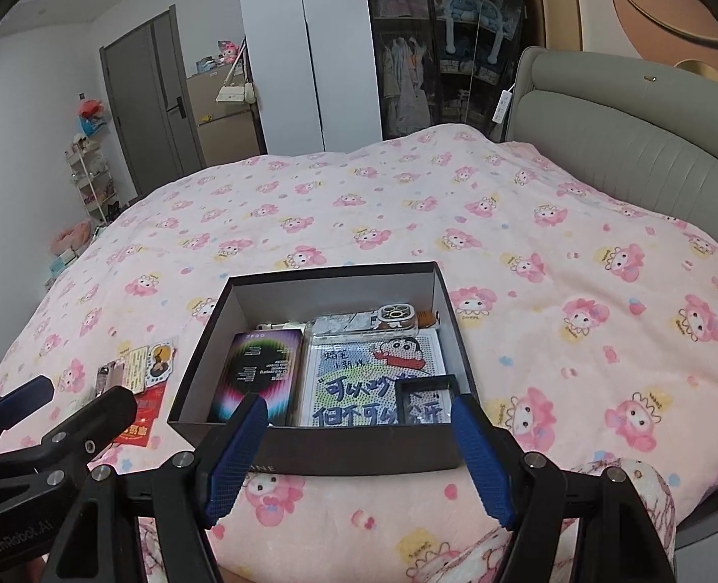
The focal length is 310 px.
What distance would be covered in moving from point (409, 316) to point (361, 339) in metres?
0.07

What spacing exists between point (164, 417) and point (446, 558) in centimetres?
39.8

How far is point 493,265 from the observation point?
1.762ft

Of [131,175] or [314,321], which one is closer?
[314,321]

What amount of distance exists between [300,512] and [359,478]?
75 mm

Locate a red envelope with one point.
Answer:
(139, 419)

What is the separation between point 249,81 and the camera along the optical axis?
1.55m

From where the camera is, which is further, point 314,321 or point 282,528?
point 314,321

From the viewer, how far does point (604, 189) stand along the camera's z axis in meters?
0.67

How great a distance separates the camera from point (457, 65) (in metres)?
1.56

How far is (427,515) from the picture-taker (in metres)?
0.25

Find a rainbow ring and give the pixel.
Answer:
[262,369]

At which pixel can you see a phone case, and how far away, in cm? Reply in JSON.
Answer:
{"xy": [398, 319], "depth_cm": 40.3}

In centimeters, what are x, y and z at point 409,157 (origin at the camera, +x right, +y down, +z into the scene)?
(18.7, -50.9, 107.9)

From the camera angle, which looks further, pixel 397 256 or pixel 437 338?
pixel 397 256

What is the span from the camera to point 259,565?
211 mm

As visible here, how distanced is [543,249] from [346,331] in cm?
40.8

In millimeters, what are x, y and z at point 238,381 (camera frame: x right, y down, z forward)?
(-152, 111, 356)

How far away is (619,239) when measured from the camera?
401 mm

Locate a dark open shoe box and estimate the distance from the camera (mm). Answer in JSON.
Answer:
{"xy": [363, 461], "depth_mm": 267}

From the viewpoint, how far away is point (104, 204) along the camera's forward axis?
1.78 meters
